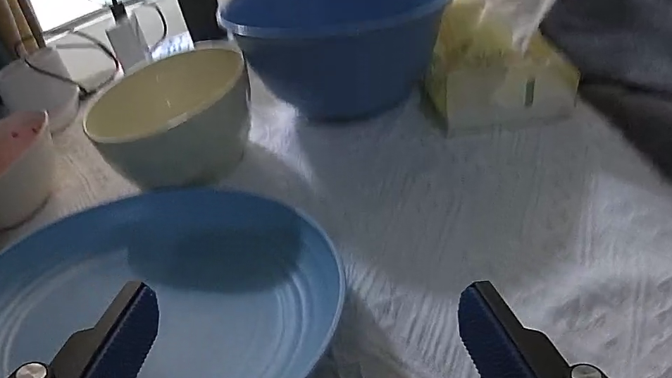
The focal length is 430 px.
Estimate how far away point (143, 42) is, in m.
0.417
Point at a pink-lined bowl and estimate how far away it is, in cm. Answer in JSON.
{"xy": [2, 176], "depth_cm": 25.4}
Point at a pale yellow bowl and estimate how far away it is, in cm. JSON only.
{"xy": [194, 116], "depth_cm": 23.2}
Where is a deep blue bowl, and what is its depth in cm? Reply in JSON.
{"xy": [339, 42], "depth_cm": 23.2}
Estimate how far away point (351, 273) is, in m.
0.210
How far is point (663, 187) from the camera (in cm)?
19.0
